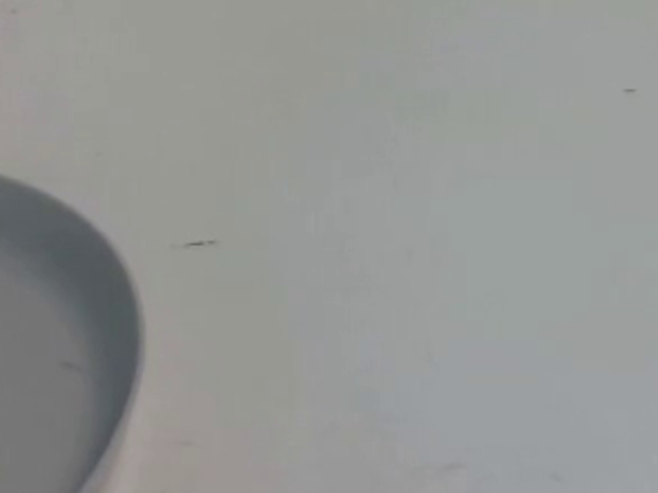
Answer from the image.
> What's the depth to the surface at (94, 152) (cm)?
~42.1 cm
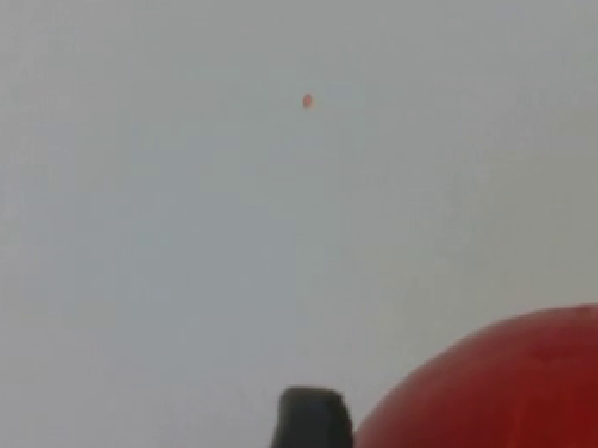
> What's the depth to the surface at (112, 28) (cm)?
~25.2 cm
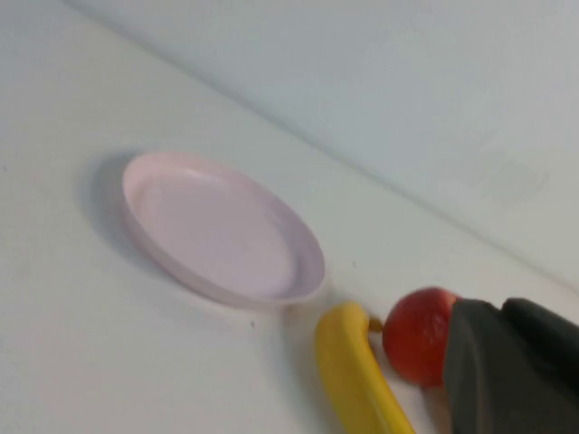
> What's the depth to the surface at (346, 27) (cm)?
~66.2 cm
